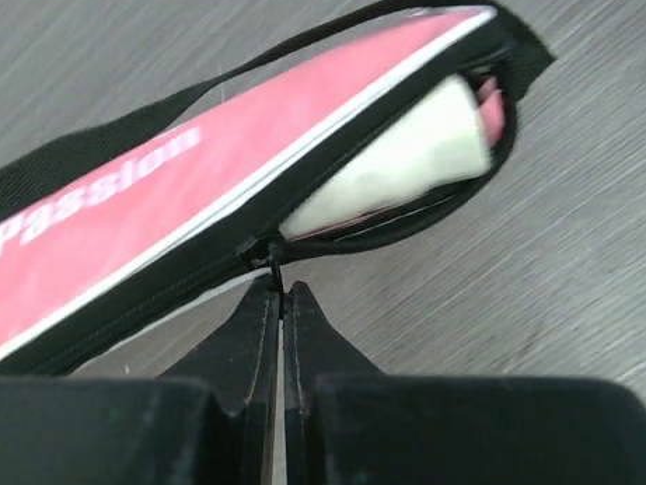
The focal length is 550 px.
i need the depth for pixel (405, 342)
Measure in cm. 26.8 cm.
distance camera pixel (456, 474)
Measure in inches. 1.3 in.
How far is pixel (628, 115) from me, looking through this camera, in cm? 25.4 cm.
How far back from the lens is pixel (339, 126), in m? 0.136 m.
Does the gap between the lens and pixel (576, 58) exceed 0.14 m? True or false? True.
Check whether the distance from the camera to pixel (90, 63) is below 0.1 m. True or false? False.
